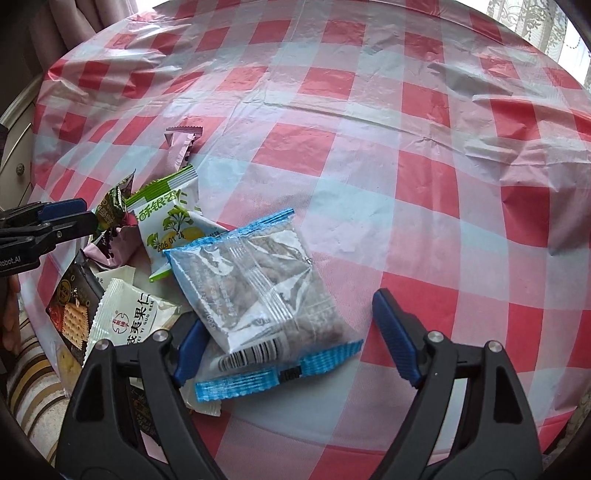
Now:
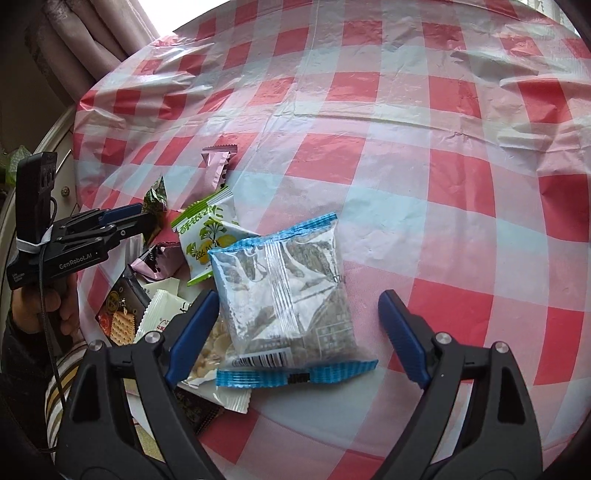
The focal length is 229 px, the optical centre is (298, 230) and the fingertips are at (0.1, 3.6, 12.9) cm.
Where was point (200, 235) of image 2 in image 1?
[163, 225]
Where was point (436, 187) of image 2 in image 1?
[404, 186]
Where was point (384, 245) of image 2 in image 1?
[353, 238]
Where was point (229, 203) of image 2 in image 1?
[193, 187]
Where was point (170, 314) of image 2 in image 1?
[128, 307]
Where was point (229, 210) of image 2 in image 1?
[192, 194]
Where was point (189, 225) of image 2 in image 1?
[150, 211]
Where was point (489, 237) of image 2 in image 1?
[454, 236]
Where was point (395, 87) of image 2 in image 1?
[369, 88]
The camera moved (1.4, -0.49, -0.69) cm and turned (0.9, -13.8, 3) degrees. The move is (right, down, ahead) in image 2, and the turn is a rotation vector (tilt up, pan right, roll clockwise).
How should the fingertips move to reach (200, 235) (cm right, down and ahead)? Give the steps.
Same point in image 1: (163, 225)
Lens distortion: too large to triangulate
Estimated depth ≈ 14.4 cm
Right of the camera ≈ -6.6 cm
Down from the camera ≈ 0.3 cm
From the fingertips = (right, down, depth) − fingertips = (-6.6, 0.3, 14.4) − (0.1, 3.6, 12.9) = (-6.7, -3.3, 1.5) cm
Is that point where the fingertips would close? no
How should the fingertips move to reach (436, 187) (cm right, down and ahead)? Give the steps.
Same point in image 1: (404, 186)
Lens distortion: too large to triangulate
Estimated depth ≈ 14.3 cm
Right of the camera ≈ 10.1 cm
Down from the camera ≈ -3.2 cm
From the fingertips = (right, down, depth) − fingertips = (10.1, -3.2, 14.3) − (0.1, 3.6, 12.9) = (10.0, -6.8, 1.4) cm
Is that point where the fingertips would close? no
